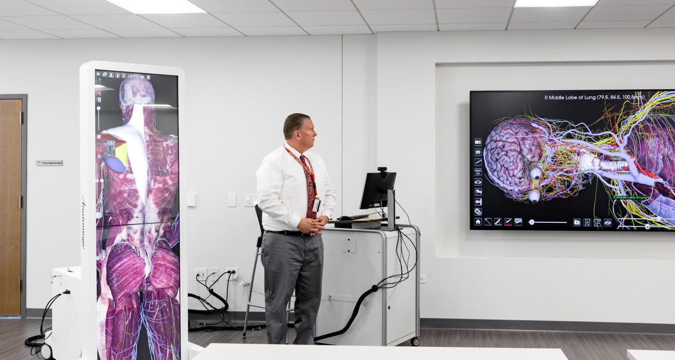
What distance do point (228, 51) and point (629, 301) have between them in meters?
4.03

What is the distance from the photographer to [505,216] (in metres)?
4.60

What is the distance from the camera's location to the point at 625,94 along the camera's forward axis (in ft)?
14.7

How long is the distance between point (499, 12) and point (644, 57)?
55.6 inches

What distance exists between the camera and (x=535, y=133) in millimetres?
4547

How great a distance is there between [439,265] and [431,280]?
15 centimetres

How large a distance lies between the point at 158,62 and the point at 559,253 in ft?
12.8

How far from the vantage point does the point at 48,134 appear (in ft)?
16.6

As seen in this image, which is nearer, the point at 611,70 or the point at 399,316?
the point at 399,316

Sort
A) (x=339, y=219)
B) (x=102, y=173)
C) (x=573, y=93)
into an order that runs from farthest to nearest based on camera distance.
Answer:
(x=573, y=93) → (x=339, y=219) → (x=102, y=173)

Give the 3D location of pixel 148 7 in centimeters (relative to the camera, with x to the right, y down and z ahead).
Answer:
(-138, -126, 404)

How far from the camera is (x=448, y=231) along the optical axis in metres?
4.79

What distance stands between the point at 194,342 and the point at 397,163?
2.19 meters

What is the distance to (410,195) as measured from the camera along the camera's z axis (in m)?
4.66

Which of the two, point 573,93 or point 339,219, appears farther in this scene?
point 573,93

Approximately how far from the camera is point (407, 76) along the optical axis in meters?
4.68

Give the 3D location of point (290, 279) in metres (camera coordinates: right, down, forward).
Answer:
(-0.29, 0.62, 3.37)

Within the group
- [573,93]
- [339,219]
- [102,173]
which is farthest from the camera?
[573,93]

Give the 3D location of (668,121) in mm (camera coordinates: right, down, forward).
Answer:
(2680, -473, 4431)

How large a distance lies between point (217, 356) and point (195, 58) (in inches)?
145

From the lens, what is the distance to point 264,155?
4.88 m

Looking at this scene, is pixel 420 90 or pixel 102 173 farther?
pixel 420 90

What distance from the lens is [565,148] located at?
4516 millimetres
